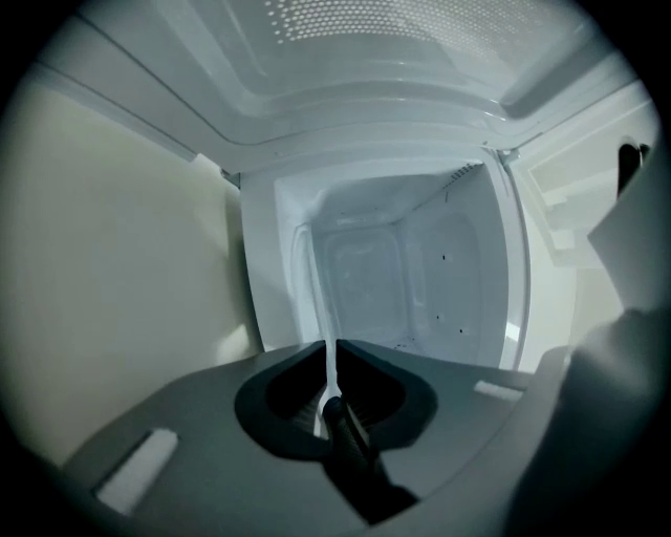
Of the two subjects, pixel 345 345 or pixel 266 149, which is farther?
pixel 345 345

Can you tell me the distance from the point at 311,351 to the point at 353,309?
274mm

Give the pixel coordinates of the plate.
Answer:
[318,282]

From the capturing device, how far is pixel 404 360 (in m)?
0.071

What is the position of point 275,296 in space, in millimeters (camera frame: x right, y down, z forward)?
(-39, 20, 102)

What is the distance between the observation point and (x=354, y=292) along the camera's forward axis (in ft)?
1.147

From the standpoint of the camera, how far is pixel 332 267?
348 millimetres

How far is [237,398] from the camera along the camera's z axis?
0.149 feet

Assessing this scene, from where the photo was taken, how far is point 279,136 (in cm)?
6.5

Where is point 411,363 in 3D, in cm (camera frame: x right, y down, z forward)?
(3.9, 4.8, 6.7)

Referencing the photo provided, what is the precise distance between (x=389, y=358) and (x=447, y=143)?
0.137 m

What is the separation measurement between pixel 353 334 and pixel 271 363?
1.036 ft

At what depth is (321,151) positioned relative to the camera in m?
0.081

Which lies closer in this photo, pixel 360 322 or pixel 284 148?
pixel 284 148

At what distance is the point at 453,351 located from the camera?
0.190 meters

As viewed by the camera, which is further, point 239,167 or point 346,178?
point 346,178

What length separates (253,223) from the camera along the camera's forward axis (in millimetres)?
98

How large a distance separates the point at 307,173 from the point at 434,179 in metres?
0.122
